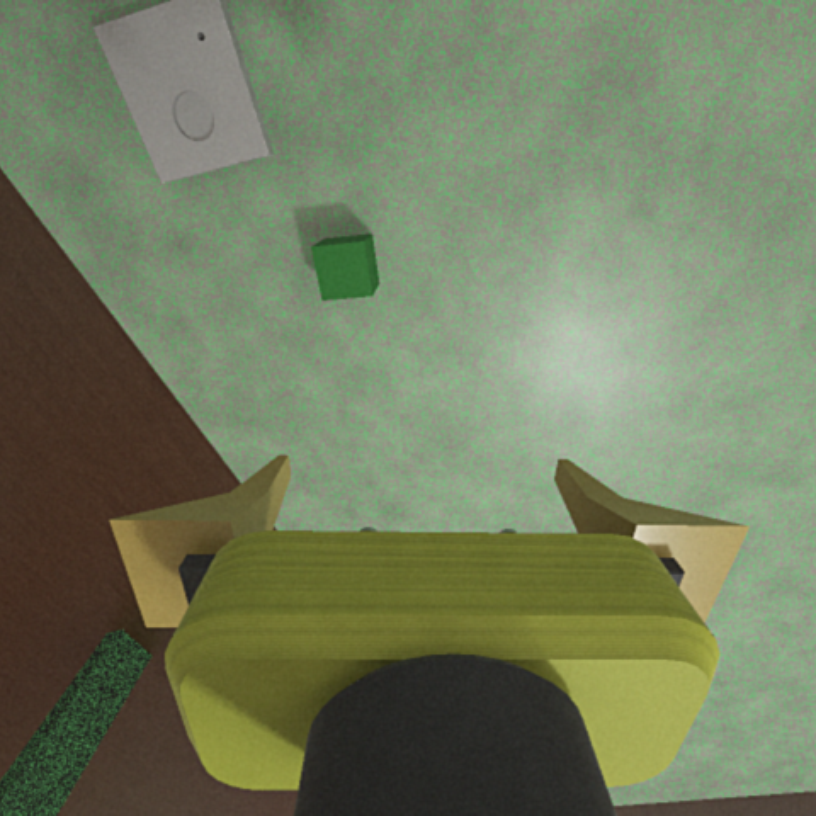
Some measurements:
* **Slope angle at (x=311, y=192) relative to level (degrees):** 0
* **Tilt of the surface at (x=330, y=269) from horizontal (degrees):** 0
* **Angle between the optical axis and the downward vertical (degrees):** 30
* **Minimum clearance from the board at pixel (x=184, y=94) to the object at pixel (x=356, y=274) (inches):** 3
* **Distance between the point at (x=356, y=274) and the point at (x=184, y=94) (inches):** 8
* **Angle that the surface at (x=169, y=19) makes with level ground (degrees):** 0
